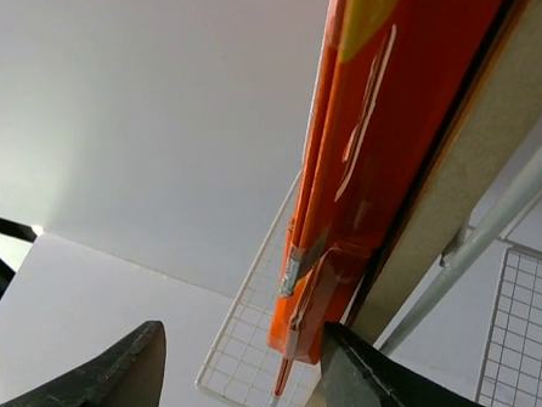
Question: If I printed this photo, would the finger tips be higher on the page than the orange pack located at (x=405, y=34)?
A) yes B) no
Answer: B

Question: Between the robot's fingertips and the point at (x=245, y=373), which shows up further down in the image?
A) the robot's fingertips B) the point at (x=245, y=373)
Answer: B

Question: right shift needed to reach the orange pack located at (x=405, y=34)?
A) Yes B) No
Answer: A

